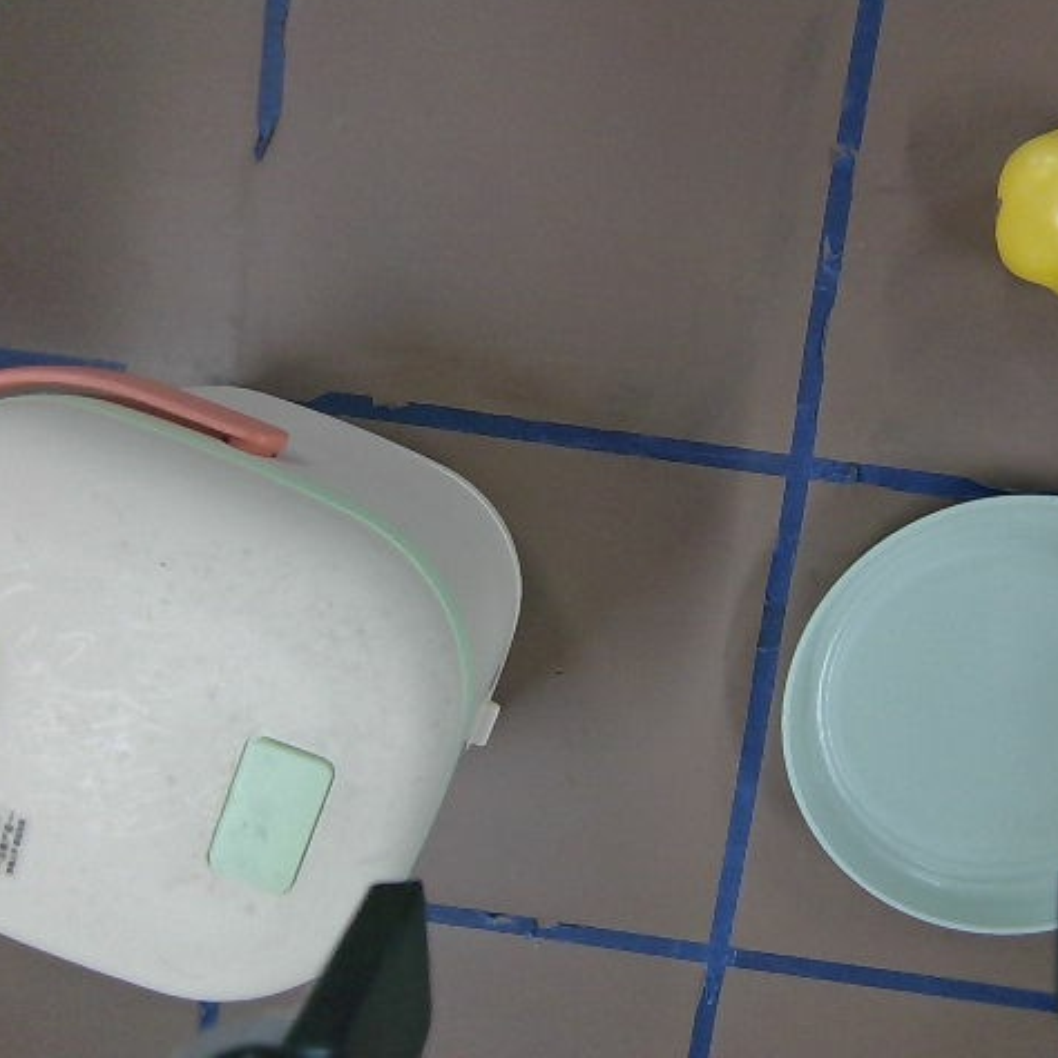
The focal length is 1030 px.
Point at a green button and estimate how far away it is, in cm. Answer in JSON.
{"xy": [268, 811], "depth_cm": 29.2}
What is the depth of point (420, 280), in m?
0.44
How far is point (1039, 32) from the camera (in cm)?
41.7
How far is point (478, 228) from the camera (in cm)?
44.0
